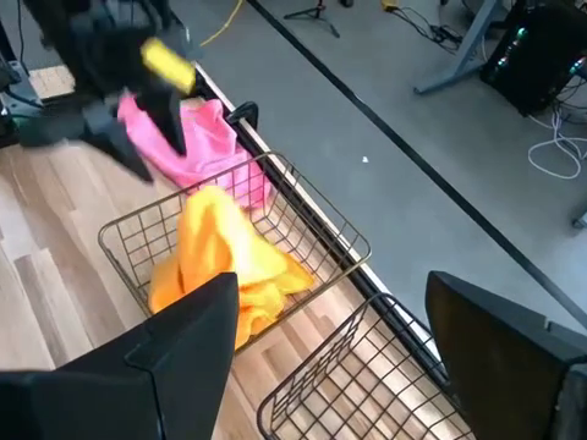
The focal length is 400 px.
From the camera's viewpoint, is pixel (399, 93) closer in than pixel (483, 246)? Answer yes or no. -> no
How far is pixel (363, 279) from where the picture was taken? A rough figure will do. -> 64 cm
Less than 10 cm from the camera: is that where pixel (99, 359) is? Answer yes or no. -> yes
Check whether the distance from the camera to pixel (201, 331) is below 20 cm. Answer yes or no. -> yes
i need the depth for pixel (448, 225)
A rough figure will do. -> 193 cm
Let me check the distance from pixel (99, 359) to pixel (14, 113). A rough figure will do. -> 80 cm
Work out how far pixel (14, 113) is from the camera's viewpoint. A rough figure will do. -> 69 cm
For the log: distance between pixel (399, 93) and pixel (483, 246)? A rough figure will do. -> 116 cm
